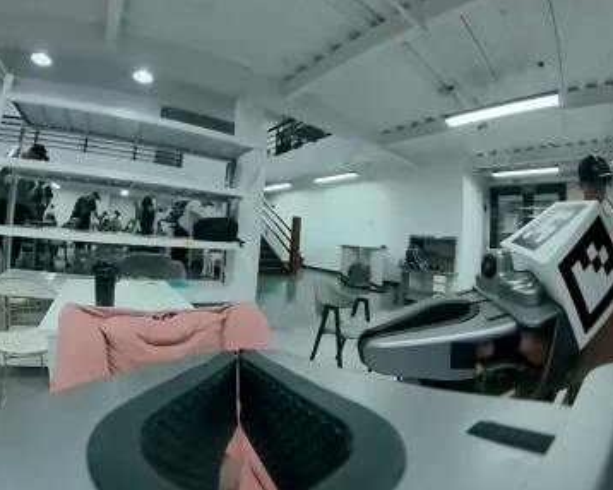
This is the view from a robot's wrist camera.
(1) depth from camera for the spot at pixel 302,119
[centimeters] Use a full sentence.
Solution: The spot at pixel 302,119 is at a depth of 319.1 centimeters.
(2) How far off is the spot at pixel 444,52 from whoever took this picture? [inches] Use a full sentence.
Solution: The distance between the lens and the spot at pixel 444,52 is 82.9 inches.
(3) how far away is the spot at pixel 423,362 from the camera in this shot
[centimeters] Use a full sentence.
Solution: Along the camera's viewing axis, the spot at pixel 423,362 is 16.6 centimeters out.
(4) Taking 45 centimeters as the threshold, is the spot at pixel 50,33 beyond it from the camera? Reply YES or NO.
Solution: YES
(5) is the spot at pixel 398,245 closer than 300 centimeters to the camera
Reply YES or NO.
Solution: NO
